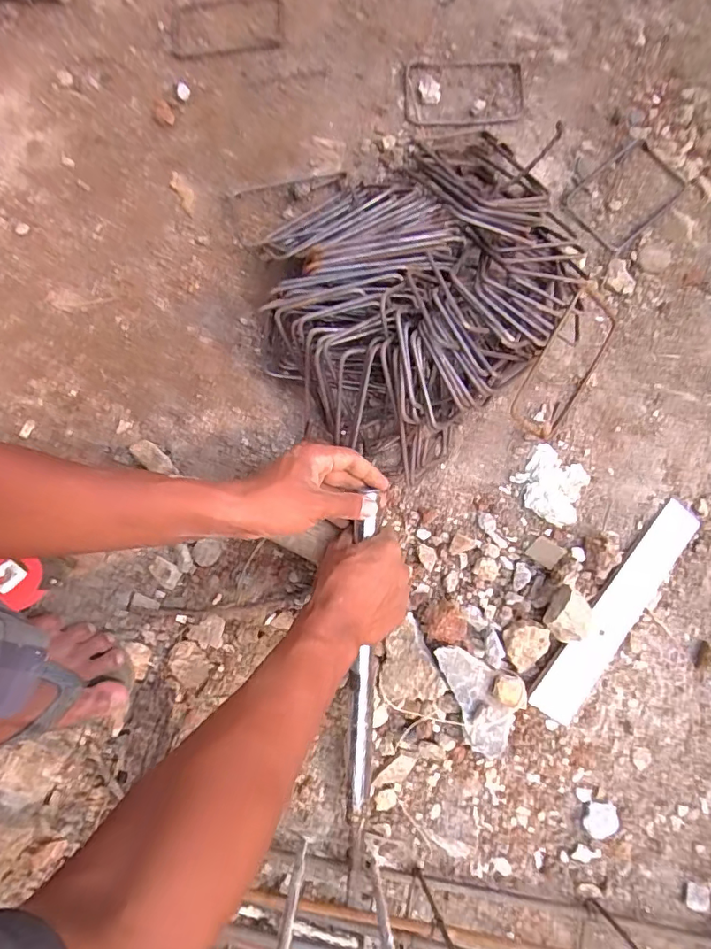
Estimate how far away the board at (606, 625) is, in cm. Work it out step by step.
Edges: (687, 509), (545, 715)
Actual span ≈ 26.4 cm
Span in pixels = √((687 − 545)² + (715 − 509)²) = 250 px
Focal length ≈ 500 px
Depth = focal length × actual span / span in pixels = 500 × 26.4 / 250 = 52.8 cm
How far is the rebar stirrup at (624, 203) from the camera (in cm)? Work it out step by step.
Edges: (659, 156), (585, 231)
Actual span ≈ 13.0 cm
Span in pixels = √((659 − 585)² + (231 − 156)²) = 105 px
Depth = focal length × actual span / span in pixels = 500 × 13.0 / 105 = 61.9 cm
